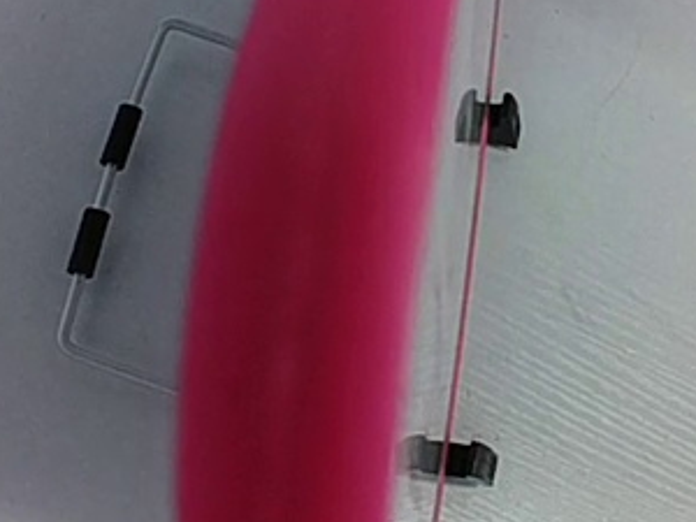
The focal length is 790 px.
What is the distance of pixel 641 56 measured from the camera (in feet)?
1.348

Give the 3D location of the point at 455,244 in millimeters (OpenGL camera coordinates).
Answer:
(47, 7, -341)

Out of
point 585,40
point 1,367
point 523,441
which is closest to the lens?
point 1,367

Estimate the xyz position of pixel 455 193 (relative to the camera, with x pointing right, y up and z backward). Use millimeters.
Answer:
(48, 30, -351)

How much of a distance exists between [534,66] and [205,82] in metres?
0.168

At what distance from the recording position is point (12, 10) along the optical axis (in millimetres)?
329

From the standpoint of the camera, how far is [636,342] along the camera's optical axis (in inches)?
13.56

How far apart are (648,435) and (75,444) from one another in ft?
0.780

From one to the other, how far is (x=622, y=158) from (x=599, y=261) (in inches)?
2.42

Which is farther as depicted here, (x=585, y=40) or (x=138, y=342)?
(x=585, y=40)

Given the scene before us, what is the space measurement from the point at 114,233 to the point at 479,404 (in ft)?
0.531

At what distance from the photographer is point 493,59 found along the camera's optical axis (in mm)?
383

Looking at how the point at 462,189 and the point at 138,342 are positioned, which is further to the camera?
the point at 462,189

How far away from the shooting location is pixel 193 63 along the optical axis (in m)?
0.341

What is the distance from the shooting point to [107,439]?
27.9cm

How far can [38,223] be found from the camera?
0.300 m

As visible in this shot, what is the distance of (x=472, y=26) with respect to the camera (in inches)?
15.27

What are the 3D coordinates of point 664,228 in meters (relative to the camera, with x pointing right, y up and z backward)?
(0.157, 0.014, -0.371)

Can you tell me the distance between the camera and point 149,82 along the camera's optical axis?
0.333 meters

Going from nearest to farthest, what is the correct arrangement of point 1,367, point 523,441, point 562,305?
1. point 1,367
2. point 523,441
3. point 562,305

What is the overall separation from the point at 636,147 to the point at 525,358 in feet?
0.446

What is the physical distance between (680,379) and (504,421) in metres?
0.094
